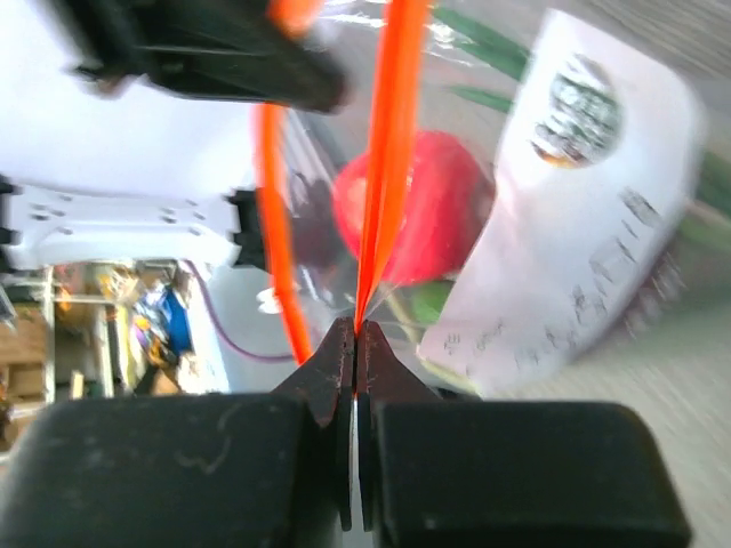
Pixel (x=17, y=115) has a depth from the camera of 59.4 cm.
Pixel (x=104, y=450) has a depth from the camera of 3.2 cm.
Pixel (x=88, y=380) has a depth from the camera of 470.6 cm.
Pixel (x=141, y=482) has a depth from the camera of 3.1 cm.
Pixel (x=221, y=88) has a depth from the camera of 19.6 cm.
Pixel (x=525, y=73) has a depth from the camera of 37.9 cm.
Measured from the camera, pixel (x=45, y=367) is 453.6 cm away.
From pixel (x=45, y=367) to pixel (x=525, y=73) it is 551.2 cm.
